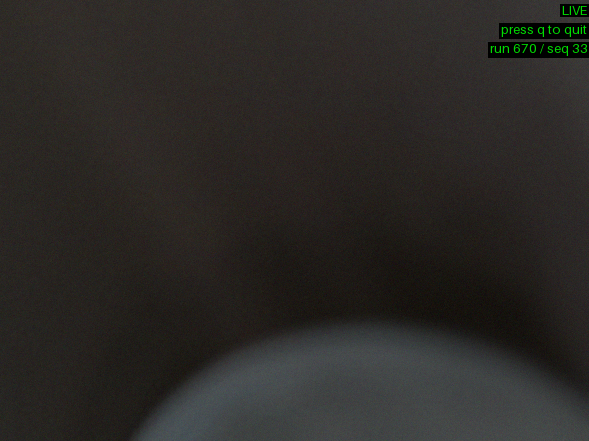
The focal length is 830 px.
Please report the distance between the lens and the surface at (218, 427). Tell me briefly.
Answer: The surface at (218, 427) sits about 272 millimeters away.
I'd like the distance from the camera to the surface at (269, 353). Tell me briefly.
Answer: That's 254 millimeters.
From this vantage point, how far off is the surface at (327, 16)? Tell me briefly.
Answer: I'd say 260 millimeters.
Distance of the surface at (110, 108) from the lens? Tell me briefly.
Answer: Somewhere near 282 millimeters.
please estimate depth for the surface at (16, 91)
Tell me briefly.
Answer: I'd estimate 289 millimeters.
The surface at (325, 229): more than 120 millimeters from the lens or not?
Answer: yes
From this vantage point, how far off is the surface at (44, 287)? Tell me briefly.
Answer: Looks like 297 millimeters.
